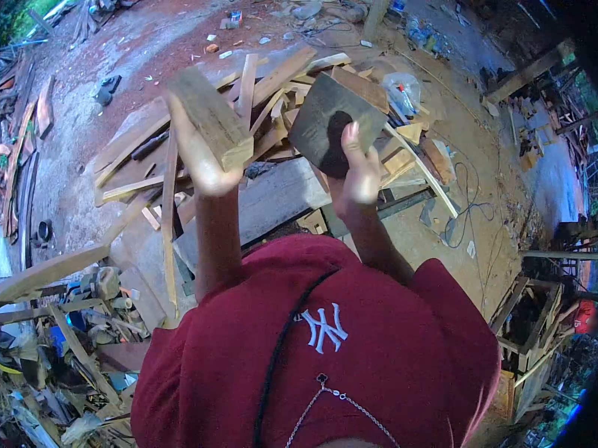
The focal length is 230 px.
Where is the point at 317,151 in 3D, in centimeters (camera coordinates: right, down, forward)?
(2.2, -8.2, 25.1)

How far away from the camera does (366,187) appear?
0.746 feet

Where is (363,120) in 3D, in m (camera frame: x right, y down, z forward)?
(0.068, -0.106, 0.213)

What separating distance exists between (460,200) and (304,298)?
2.011m

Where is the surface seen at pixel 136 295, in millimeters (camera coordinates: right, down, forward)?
(-1114, 499, 1241)

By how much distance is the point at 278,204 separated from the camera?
68.5 cm

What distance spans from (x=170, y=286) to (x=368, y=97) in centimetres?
96.7

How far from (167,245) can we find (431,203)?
68.92 inches

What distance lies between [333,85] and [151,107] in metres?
2.087

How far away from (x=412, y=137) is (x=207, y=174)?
787 millimetres

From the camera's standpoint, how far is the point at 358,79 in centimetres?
77.9

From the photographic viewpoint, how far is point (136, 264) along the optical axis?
1.316 m

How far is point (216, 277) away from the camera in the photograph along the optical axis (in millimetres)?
260

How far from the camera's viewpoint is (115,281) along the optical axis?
1.167 meters

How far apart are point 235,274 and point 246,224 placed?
41.6 cm

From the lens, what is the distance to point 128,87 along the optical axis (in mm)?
1533

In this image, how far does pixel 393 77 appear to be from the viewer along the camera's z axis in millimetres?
786

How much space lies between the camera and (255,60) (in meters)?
0.715
